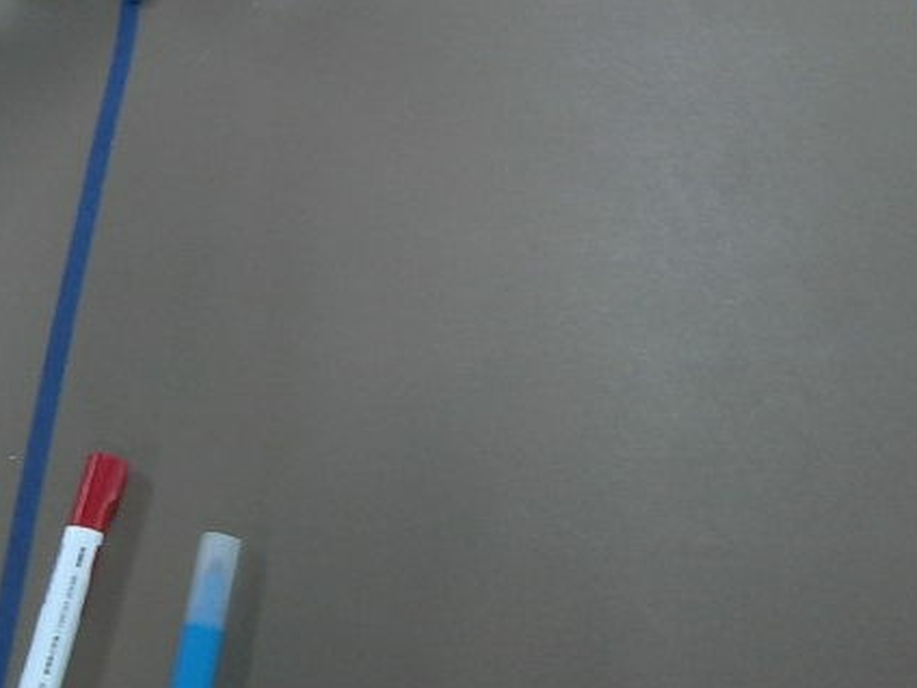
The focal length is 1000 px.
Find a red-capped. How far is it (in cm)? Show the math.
Position in the image: (104, 479)
Edges: (89, 526), (111, 456)
Size in pixels = √((111 − 89)² + (526 − 456)²) = 73 px
Real size ≈ 2.9 cm
Distance = focal length × real size ÷ size in pixels = 1000 × 2.9 ÷ 73 = 39.7 cm
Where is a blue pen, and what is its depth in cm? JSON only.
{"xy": [215, 572], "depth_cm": 38.6}
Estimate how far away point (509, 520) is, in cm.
39.7
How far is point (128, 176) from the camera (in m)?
0.480
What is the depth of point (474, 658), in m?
0.376
